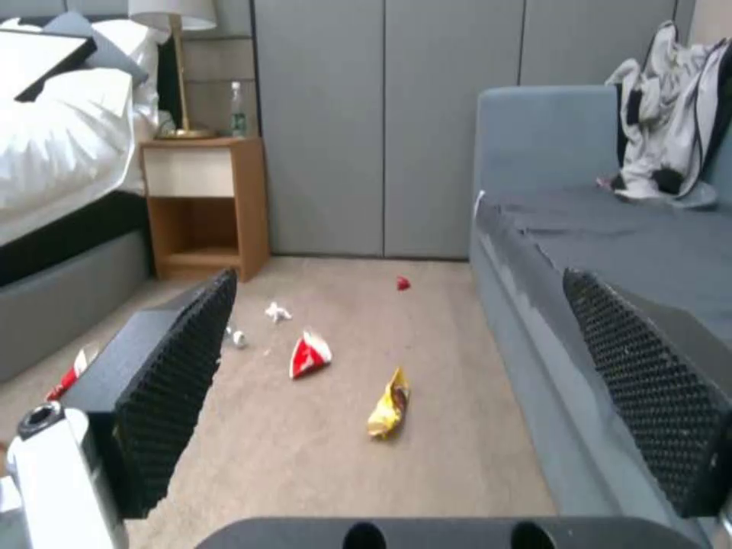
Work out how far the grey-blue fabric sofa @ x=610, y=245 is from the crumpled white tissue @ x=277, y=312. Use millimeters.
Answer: 936 mm.
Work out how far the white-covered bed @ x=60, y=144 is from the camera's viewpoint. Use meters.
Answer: 1.057 m.
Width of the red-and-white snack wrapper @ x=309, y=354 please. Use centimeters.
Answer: 10.5 cm.
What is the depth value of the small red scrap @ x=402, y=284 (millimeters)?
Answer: 1404 mm.
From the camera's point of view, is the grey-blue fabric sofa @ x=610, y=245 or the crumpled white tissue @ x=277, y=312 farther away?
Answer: The crumpled white tissue.
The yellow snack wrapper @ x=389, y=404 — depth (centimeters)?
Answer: 82.4 cm.
